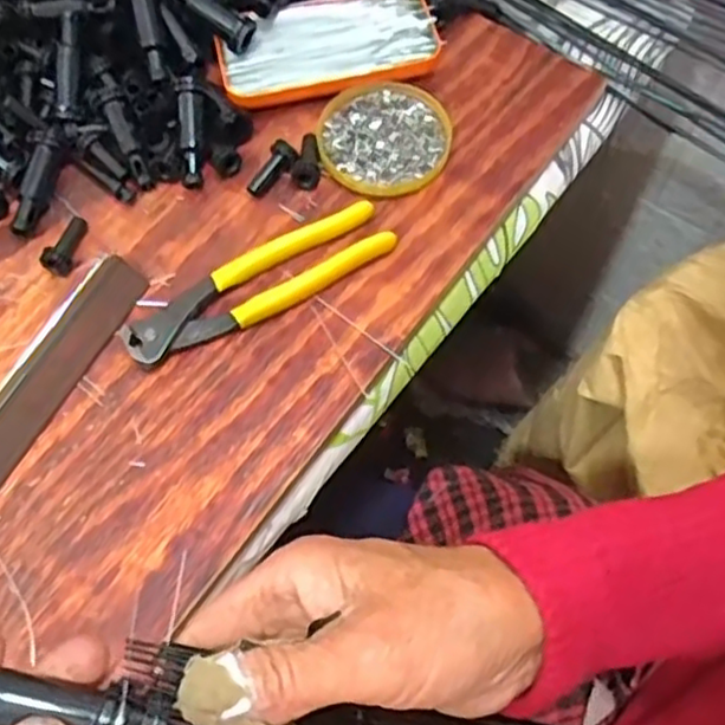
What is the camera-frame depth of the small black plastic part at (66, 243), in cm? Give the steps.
Edges: (84, 219), (49, 272)
Actual size across the line of sight ≈ 3.8 cm
Apparent size = √((84 − 49)² + (272 − 219)²) = 64 px
Focal length ≈ 800 px
Depth = focal length × actual size ÷ apparent size = 800 × 3.8 ÷ 64 = 47.5 cm
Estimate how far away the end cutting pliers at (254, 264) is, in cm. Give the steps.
Edges: (125, 346), (372, 216)
Actual size across the line of sight ≈ 16.2 cm
Apparent size = √((372 − 125)² + (346 − 216)²) = 279 px
Depth = focal length × actual size ÷ apparent size = 800 × 16.2 ÷ 279 = 46.5 cm
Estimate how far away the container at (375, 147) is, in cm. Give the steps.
Edges: (315, 139), (452, 139)
Actual size across the line of sight ≈ 8.7 cm
Apparent size = 452 − 315 = 137 px
Depth = focal length × actual size ÷ apparent size = 800 × 8.7 ÷ 137 = 50.8 cm
